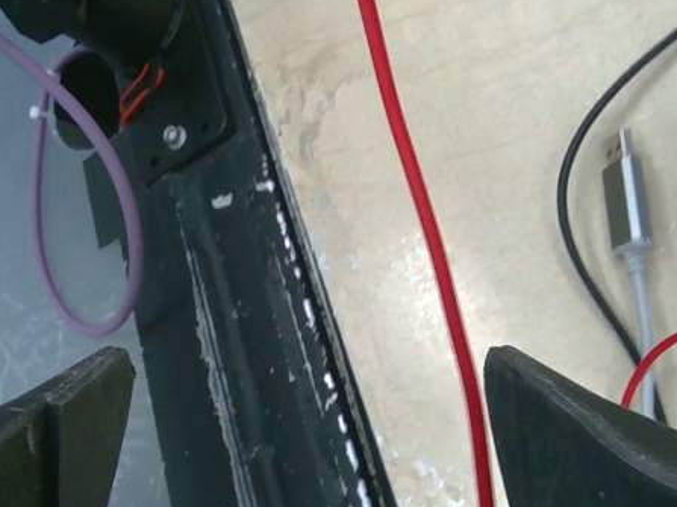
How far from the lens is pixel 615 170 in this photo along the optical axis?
0.851ft

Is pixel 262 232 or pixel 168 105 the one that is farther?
pixel 168 105

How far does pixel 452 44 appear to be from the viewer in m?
0.32

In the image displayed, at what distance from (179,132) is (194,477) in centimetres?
19.2

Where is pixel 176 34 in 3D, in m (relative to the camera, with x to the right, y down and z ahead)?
(-0.096, -0.129, 0.392)

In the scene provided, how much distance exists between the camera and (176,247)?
373mm

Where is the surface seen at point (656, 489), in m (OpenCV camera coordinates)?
(0.037, 0.027, 0.076)

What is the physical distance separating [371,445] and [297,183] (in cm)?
13.9

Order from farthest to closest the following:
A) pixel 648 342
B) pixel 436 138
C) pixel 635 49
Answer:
pixel 436 138, pixel 635 49, pixel 648 342

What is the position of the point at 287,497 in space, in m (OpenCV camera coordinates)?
(-0.025, 0.117, 0.307)

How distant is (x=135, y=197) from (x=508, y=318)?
9.23 inches

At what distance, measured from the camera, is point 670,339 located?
244mm

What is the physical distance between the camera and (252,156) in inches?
14.29

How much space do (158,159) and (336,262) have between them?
0.14m

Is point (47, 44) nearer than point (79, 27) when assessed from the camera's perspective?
No

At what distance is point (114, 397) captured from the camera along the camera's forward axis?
133 millimetres

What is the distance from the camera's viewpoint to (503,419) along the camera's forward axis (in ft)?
0.45

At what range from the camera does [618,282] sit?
0.849ft

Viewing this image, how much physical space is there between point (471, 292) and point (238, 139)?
0.529ft

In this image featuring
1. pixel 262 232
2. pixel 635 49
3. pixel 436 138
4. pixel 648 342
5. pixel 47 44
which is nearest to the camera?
pixel 648 342

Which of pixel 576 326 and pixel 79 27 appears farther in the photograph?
pixel 79 27

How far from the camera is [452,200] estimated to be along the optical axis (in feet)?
0.99

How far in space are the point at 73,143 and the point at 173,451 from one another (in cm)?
22.3
